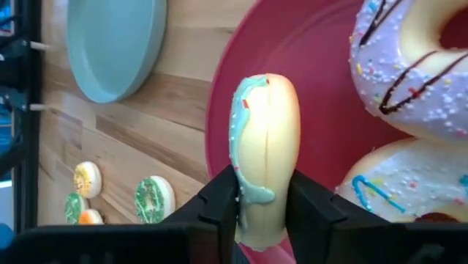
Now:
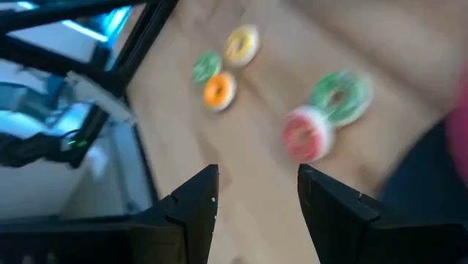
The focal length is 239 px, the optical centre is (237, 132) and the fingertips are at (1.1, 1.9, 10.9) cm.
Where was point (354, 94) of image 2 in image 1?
[156, 195]
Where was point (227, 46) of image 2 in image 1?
[76, 183]
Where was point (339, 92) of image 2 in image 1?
[148, 196]
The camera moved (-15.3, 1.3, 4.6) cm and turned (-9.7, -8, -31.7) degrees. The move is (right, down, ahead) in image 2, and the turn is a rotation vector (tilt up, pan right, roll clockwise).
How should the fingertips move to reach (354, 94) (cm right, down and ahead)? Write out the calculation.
In image 1: (156, 195)
Lens distortion: small
Without the rotation = (156, 195) rotated by (9.7, 8, 31.7) degrees = (182, 114)
Parallax in x = 182 - 354 = -172 px
Pixels from centre = 182 - 237 = -55 px
Depth = (focal length × move right - pixels from centre × move ahead) / parallax = (239 × (-15.3) - (-55) × 4.6) / (-172) = (-3656.7 - (-253)) / (-172) = -3403.7 / (-172) = 19.8 cm
Right of the camera = (x - centre x) × depth / focal length = (354 - 237) × 19.8 / 239 = 9.7 cm
Down from the camera = (y - centre y) × depth / focal length = (94 - 132) × 19.8 / 239 = -3.1 cm
Offset = (right, down, depth) - fingertips = (9.7, -3.1, 19.8) - (1.1, 1.9, 10.9) = (8.6, -5.0, 8.9) cm
Would the fingertips close on that exact spot? no
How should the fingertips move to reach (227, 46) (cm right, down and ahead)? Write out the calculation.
In image 1: (76, 183)
Lens distortion: small
Without the rotation = (76, 183) rotated by (9.7, 8, 31.7) degrees = (126, 65)
Parallax in x = 126 - 227 = -101 px
Pixels from centre = 126 - 237 = -111 px
Depth = (focal length × move right - pixels from centre × move ahead) / parallax = (239 × (-15.3) - (-111) × 4.6) / (-101) = (-3656.7 - (-510.6)) / (-101) = -3146.1 / (-101) = 31.1 cm
Right of the camera = (x - centre x) × depth / focal length = (227 - 237) × 31.1 / 239 = -1.3 cm
Down from the camera = (y - centre y) × depth / focal length = (46 - 132) × 31.1 / 239 = -11.2 cm
Offset = (right, down, depth) - fingertips = (-1.3, -11.2, 31.1) - (1.1, 1.9, 10.9) = (-2.4, -13.1, 20.2) cm
Would the fingertips close on that exact spot? no
